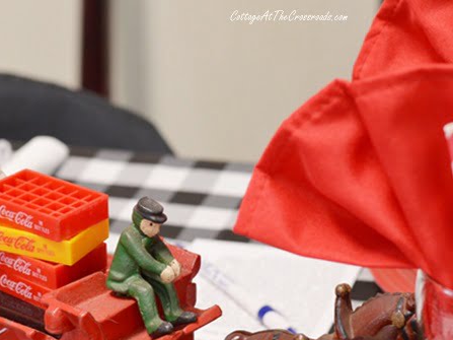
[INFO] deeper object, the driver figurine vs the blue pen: blue pen
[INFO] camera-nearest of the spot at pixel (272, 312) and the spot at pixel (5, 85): spot at pixel (272, 312)
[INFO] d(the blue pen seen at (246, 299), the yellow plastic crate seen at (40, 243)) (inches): 8
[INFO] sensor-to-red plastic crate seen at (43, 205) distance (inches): 37
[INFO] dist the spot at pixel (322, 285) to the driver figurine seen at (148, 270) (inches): 9
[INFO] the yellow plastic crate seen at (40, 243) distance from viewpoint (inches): 36
